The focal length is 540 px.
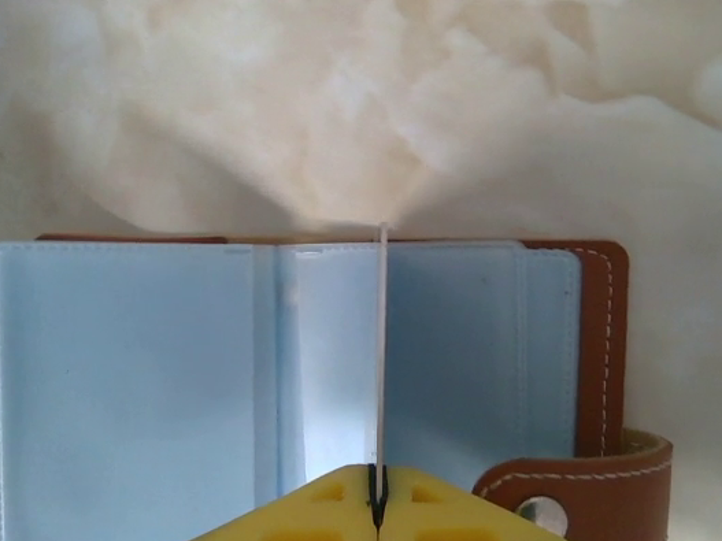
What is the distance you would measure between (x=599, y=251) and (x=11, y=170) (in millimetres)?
182

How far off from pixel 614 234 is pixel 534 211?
1.8 cm

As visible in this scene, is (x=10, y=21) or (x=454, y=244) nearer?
(x=454, y=244)

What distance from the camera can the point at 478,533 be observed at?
68 mm

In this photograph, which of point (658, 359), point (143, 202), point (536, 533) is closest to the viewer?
point (536, 533)

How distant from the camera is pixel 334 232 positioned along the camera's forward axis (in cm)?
14.0

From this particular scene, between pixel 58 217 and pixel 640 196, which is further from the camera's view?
pixel 58 217

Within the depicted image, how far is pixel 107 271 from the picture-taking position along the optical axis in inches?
4.53

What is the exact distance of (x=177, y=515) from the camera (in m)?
0.118

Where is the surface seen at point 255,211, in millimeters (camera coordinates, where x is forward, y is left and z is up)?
(148, 29, 16)

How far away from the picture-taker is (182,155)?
0.515ft

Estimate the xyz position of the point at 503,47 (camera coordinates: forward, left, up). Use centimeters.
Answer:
(12.4, -3.3, 5.1)

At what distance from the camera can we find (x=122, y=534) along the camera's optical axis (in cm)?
11.6

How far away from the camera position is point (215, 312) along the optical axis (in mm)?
123

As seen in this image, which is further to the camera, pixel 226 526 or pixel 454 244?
pixel 454 244

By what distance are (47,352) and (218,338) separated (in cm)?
3.5

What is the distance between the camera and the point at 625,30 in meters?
0.115

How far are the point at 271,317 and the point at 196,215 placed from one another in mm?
45

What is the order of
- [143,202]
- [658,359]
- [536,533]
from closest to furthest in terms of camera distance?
1. [536,533]
2. [658,359]
3. [143,202]

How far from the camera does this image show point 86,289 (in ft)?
0.375

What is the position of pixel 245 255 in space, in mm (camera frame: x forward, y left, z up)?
(127, 27, 3)

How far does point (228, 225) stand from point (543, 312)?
0.087m

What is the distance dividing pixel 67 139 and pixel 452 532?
0.165m
